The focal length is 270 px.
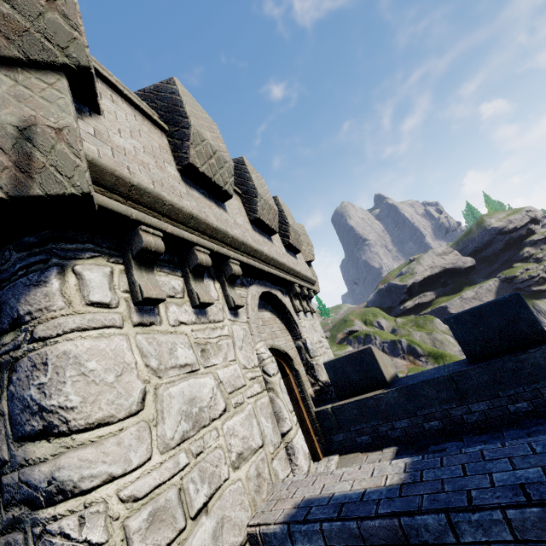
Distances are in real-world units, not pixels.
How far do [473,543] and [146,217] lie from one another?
4.09m

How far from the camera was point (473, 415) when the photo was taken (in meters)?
5.18

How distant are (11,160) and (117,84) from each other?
7.15ft

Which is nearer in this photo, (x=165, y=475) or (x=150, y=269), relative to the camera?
(x=165, y=475)

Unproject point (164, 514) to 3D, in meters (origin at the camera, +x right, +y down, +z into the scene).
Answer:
(-0.91, 2.01, 2.28)

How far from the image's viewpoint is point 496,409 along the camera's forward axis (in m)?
5.02

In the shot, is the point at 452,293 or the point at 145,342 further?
the point at 452,293

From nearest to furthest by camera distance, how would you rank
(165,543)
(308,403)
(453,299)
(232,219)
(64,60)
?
(165,543) < (64,60) < (232,219) < (308,403) < (453,299)

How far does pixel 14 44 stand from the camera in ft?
8.00

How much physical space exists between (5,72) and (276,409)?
5.23 meters

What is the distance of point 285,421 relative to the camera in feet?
14.9

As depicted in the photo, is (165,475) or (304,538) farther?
(304,538)

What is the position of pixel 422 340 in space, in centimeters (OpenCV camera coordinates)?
(3076, 1394, 5609)

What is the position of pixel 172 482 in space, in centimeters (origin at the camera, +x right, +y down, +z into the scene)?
(-91, 190, 247)

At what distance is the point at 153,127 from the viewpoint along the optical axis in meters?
4.30

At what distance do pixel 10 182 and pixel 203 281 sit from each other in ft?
8.06

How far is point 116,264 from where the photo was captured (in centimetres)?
303

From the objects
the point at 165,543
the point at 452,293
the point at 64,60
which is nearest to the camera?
the point at 165,543

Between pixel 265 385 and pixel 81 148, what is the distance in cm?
416

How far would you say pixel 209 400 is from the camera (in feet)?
11.1

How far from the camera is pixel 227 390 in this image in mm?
3773

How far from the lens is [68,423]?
2125 mm

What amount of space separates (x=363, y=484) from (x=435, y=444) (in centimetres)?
336
